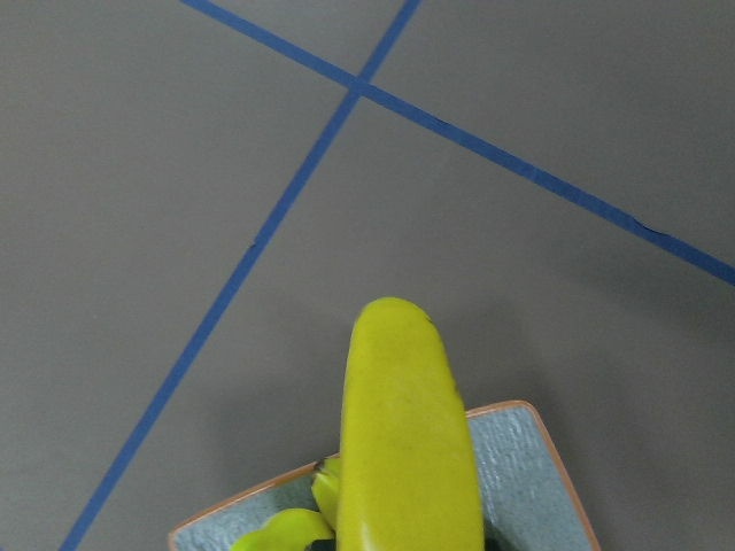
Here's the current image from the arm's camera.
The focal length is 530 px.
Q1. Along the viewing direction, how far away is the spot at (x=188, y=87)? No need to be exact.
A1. 39 cm

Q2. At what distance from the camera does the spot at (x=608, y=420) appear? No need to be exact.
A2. 33 cm

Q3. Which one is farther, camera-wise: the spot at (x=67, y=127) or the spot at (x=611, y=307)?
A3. The spot at (x=67, y=127)

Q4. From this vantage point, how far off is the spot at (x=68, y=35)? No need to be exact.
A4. 42 cm

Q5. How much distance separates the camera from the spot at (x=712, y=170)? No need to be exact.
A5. 34 cm

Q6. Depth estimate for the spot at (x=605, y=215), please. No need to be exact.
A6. 35 cm

